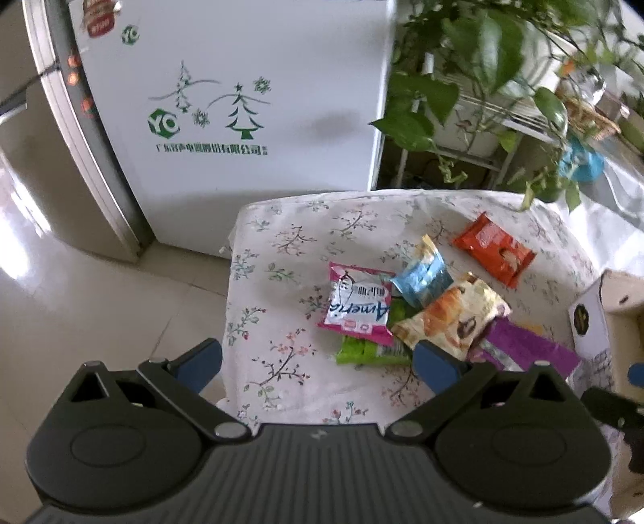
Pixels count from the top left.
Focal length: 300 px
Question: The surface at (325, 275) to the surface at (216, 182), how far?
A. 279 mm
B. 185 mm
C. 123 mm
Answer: A

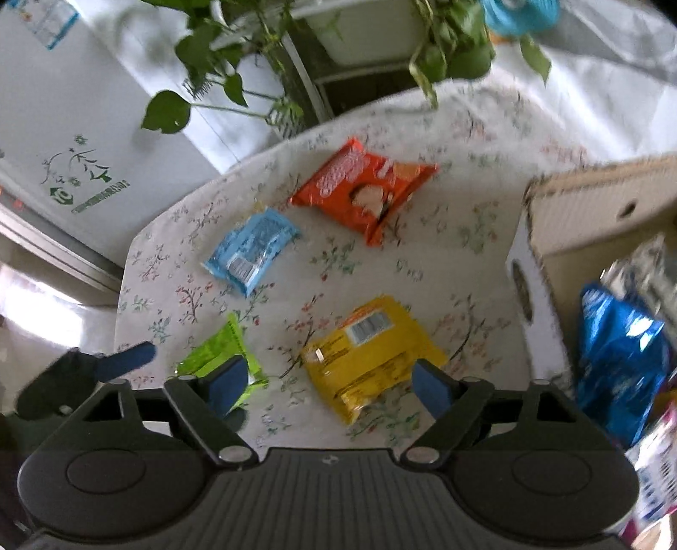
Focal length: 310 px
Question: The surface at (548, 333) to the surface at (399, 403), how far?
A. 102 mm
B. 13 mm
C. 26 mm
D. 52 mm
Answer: A

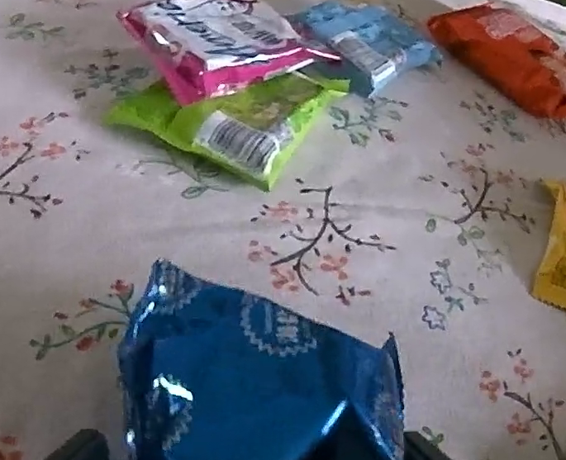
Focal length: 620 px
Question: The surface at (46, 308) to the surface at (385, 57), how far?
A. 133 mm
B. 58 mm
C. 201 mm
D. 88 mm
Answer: C

